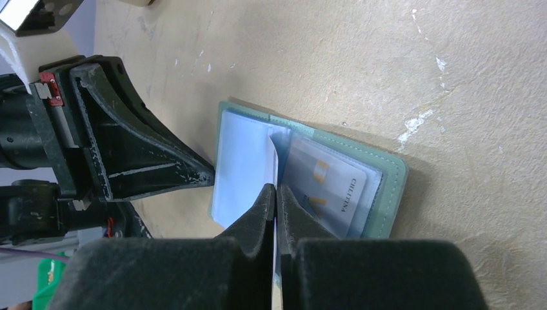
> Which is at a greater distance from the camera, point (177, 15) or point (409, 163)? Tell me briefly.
It would be point (177, 15).
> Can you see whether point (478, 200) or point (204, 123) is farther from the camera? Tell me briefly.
The farther one is point (204, 123).
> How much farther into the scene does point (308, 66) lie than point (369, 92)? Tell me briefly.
About 2.8 cm.
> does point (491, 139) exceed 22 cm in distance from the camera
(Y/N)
N
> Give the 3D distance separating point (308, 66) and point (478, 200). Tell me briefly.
The distance is about 11.2 cm.
